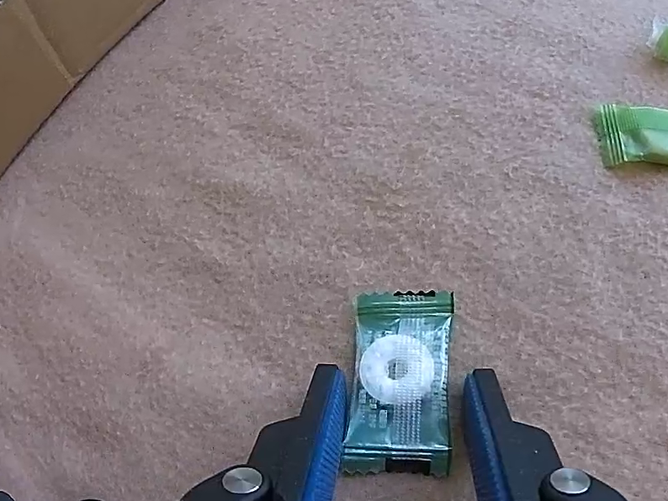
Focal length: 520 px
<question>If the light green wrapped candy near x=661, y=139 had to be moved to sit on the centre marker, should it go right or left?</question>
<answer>left</answer>
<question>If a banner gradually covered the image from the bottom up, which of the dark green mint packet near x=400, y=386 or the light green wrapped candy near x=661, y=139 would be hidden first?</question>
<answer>the dark green mint packet</answer>
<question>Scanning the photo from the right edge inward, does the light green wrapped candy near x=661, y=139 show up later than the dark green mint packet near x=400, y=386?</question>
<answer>no</answer>
